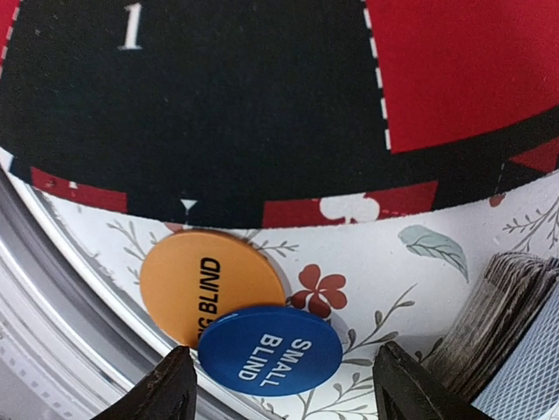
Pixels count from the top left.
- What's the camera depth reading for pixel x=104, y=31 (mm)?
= 64
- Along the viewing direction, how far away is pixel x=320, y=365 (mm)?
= 91
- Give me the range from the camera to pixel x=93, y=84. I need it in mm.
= 69
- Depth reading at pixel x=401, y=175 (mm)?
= 71
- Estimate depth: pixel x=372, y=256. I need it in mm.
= 81
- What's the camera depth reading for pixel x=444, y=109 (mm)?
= 64
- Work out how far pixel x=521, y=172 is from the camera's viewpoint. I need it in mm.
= 67
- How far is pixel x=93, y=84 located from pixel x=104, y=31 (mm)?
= 16
